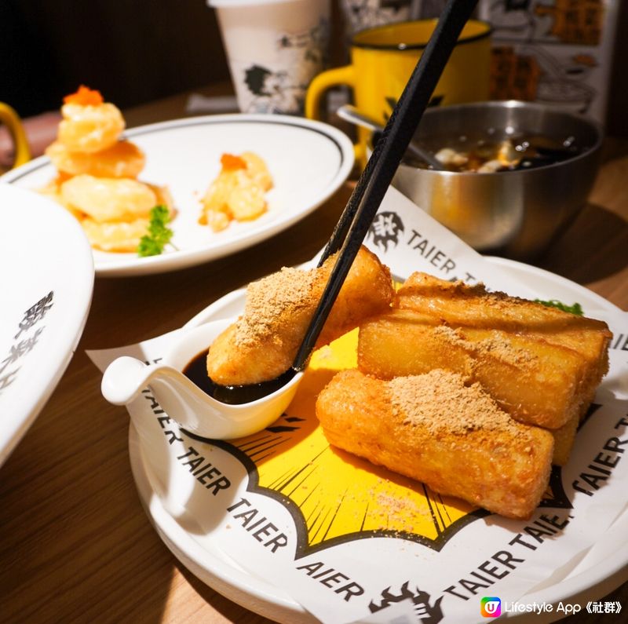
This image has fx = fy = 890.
From the viewpoint of this photo, the fried shrimp at column 99, row 161 is 57.5 cm away.
From the viewpoint of this photo, the yellow enamel mug at column 396, row 67 is 56.2 cm away.
From the viewpoint of this photo, the parsley garnish at column 156, row 233 is 52.5 cm away.
From the viewpoint of this photo, the point at column 600, row 348 is 38.3 cm away.
From the viewpoint of this photo, the point at column 414, row 439 is 37.0 cm away.
